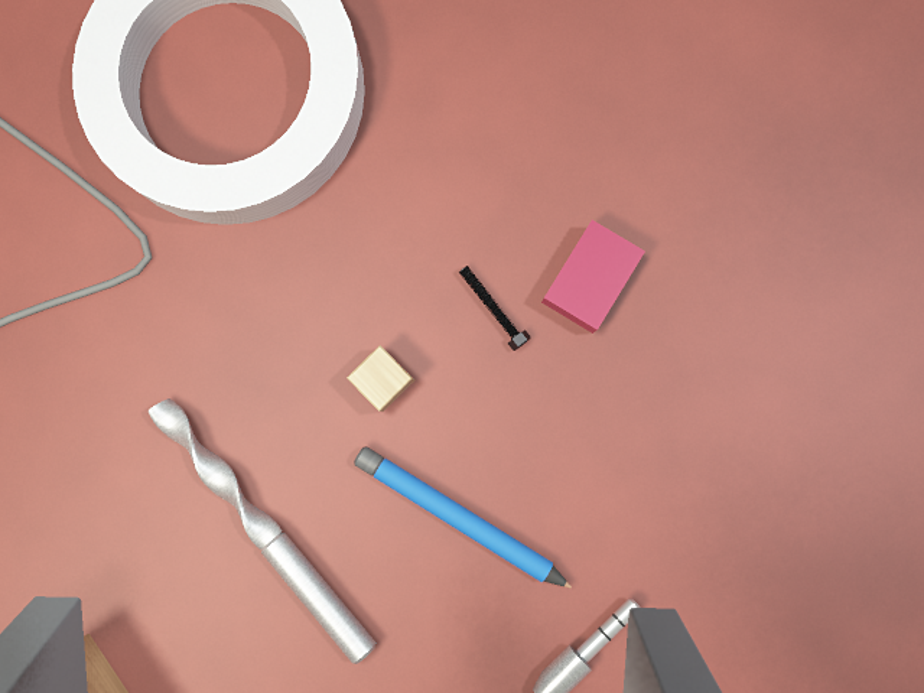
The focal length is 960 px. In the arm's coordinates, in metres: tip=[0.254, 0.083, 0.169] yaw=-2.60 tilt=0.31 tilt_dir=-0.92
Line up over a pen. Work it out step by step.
Pen: at (459, 517)
Spot straight below the gripper: (430, 504)
Offset right in the picture ~ 0.011 m
Offset up in the picture ~ -0.004 m
Picture right, in the arm's axes = (cos(yaw), sin(yaw)) = (cos(-2.60), sin(-2.60)) = (-0.857, -0.516)
Picture up, in the arm's axes = (-sin(yaw), cos(yaw)) = (0.516, -0.857)
Move = offset right * picture right + offset up * picture up = 0.011 * (-0.857, -0.516) + (-0.004) * (0.516, -0.857) = (-0.011, -0.002) m
New position = tip + move = (0.254, 0.083) + (-0.011, -0.002) = (0.243, 0.081) m
Length of the move = sqrt((-0.011)**2 + (-0.002)**2) = 0.011 m
Lined up before the move (within 0.02 m)? 0.011 < 0.02, so yes
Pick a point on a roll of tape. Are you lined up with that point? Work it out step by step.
Roll of tape: at (237, 185)
Spot straight below the gripper: (430, 504)
Offset right in the picture ~ -0.076 m
Offset up in the picture ~ 0.122 m
Picture right, in the arm's axes = (cos(yaw), sin(yaw)) = (cos(-2.60), sin(-2.60)) = (-0.857, -0.516)
Picture up, in the arm's axes = (-sin(yaw), cos(yaw)) = (0.516, -0.857)
Move = offset right * picture right + offset up * picture up = -0.076 * (-0.857, -0.516) + 0.122 * (0.516, -0.857) = (0.128, -0.065) m
New position = tip + move = (0.254, 0.083) + (0.128, -0.065) = (0.382, 0.018) m
Length of the move = sqrt(0.128**2 + (-0.065)**2) = 0.144 m
Lined up (within 0.02 m)? 0.144 >= 0.02, so no
